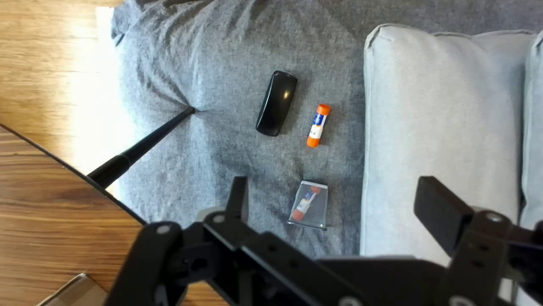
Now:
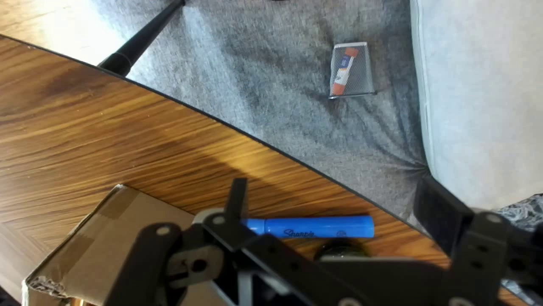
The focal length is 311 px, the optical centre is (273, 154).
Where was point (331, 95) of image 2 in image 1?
[290, 219]
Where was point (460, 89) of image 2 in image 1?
[387, 250]
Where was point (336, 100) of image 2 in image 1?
[294, 224]
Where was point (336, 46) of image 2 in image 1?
[303, 182]
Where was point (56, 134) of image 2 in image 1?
[53, 224]
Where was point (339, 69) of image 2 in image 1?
[302, 199]
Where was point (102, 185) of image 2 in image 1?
[69, 270]
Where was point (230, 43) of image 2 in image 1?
[219, 154]
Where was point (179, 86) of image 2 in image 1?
[166, 172]
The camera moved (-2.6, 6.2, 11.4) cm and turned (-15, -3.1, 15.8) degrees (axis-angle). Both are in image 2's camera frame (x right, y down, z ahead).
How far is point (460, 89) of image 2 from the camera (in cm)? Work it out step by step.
Same point in image 1: (387, 250)
Lens distortion: small
Corrected for the turn = (387, 250) rotated by (15, 3.1, -15.8) degrees = (413, 132)
Parallax in x = 413 - 460 = -47 px
Pixels from centre = 413 - 273 = 140 px
Depth = (focal length * move right - pixels from centre * move ahead) / parallax = (311 * (-2.6) - 140 * 11.4) / (-47) = (-808.6 - 1596) / (-47) = -2404.6 / (-47) = 51.2 cm
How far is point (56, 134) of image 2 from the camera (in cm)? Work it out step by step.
Same point in image 1: (53, 224)
Lens distortion: small
Corrected for the turn = (53, 224) rotated by (15, 3.1, -15.8) degrees = (101, 192)
Parallax in y = 192 - 134 = 58 px
Pixels from centre = 192 - 154 = 38 px
Depth = (focal length * move down - pixels from centre * move ahead) / parallax = (311 * 6.2 - 38 * 11.4) / 58 = (1928.2 - 433.2) / 58 = 1495 / 58 = 25.8 cm
